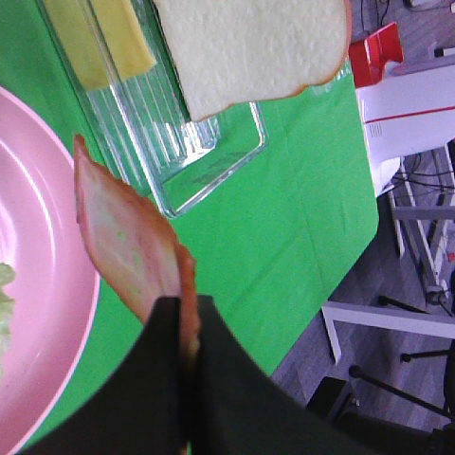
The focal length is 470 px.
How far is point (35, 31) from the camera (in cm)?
29.4
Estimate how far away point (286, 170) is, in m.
0.504
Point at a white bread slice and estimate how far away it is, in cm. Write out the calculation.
Location: (240, 51)
Edges: (173, 60), (343, 60)
Apparent size = 343 - 173 = 170 px
Physical size ~ 12.7 cm
Distance = focal length * physical size / apparent size = 470 * 12.7 / 170 = 35.1 cm
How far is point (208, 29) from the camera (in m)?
0.348
